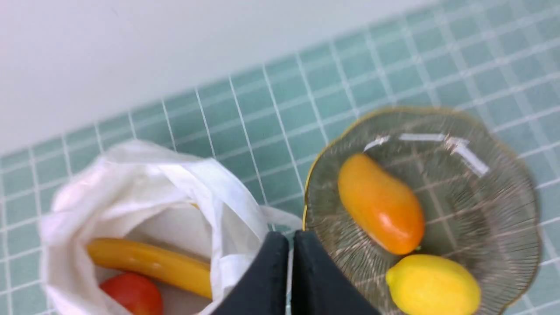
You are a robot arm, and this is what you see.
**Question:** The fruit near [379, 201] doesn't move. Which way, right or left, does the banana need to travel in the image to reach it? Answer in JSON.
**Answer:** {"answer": "right"}

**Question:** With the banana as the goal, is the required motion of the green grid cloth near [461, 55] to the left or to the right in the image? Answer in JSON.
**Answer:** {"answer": "left"}

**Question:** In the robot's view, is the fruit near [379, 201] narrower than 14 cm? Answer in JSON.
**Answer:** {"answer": true}

